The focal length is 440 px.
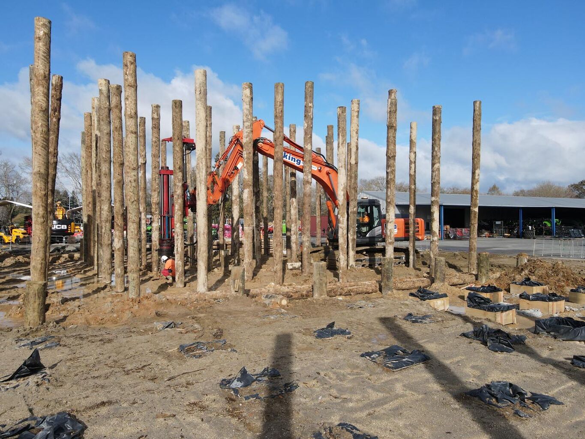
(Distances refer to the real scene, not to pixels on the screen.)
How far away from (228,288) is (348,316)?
370 centimetres

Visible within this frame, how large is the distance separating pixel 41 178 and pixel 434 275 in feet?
29.4

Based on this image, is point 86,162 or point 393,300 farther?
point 86,162

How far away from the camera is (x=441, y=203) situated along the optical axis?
36.9m

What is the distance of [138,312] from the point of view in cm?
817

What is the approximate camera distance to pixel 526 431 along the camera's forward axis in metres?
3.91

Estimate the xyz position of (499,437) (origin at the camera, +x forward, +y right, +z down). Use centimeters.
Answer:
(379, 177, 186)

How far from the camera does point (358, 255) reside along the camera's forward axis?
587 inches

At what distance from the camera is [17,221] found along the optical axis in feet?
161

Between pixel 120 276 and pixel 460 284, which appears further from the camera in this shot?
pixel 460 284

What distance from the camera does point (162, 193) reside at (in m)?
12.4

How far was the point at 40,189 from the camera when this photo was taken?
7357 millimetres

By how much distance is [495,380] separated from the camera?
5.12 m

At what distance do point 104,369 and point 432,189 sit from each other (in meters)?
9.94

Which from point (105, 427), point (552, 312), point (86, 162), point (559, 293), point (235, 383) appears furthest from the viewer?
point (86, 162)

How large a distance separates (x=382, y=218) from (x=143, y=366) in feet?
41.3

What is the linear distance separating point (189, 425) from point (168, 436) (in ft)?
0.75

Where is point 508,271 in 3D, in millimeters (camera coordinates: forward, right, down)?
(13466, 6530, 1563)

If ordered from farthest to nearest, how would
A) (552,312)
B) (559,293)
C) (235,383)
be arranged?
(559,293) → (552,312) → (235,383)

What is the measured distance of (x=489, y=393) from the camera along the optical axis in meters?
4.55

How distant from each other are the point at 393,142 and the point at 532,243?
21.3m

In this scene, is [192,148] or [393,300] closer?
[393,300]

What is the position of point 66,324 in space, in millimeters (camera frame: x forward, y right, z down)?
(7537, -3835, 1775)
